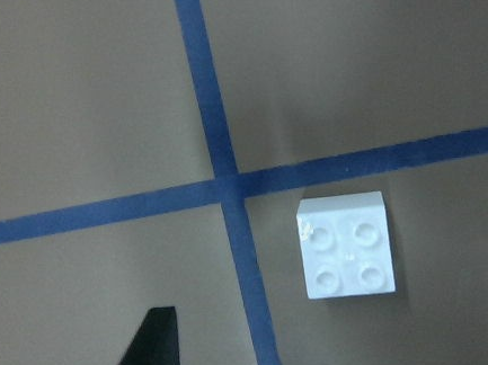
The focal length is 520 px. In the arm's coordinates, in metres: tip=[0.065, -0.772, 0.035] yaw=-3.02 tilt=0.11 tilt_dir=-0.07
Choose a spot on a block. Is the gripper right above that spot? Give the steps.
Block: at (340, 228)
Spot straight below the gripper: (335, 287)
Offset right in the picture ≈ 0.002 m
Offset up in the picture ≈ 0.022 m
Picture right, in the arm's axes = (cos(yaw), sin(yaw)) = (cos(-3.02), sin(-3.02)) = (-0.993, -0.121)
Picture up, in the arm's axes = (-sin(yaw), cos(yaw)) = (0.121, -0.993)
Move = offset right × picture right + offset up × picture up = 0.002 × (-0.993, -0.121) + 0.022 × (0.121, -0.993) = (0.001, -0.022) m
New position = tip + move = (0.065, -0.772) + (0.001, -0.022) = (0.066, -0.794) m
Length of the move = √(0.001² + (-0.022)²) = 0.022 m
Lined up (within 0.02 m)? 0.022 ≥ 0.02, so no
